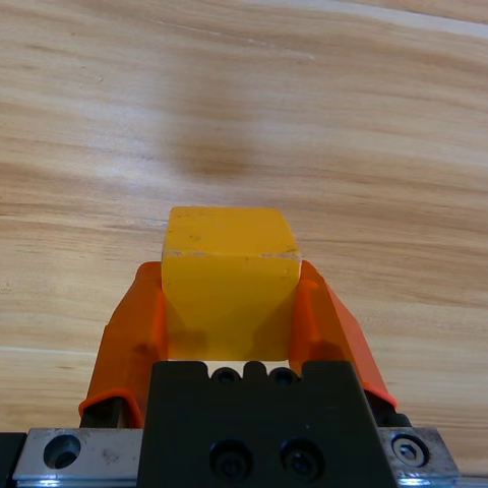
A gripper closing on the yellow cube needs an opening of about 42 mm.
